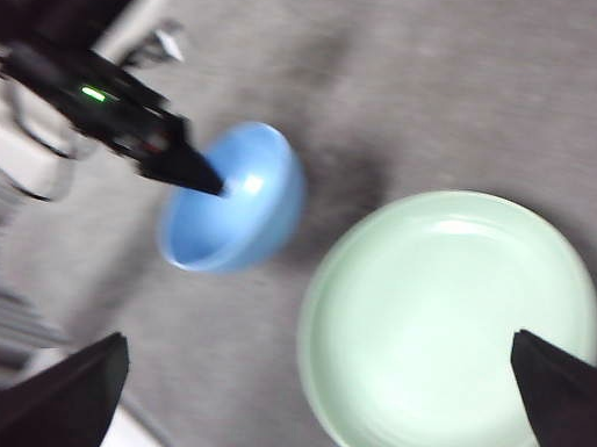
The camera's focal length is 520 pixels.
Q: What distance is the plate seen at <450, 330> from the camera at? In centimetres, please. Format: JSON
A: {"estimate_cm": 36.5}
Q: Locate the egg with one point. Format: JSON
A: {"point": null}
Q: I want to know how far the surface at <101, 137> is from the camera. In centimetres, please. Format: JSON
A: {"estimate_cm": 39.4}
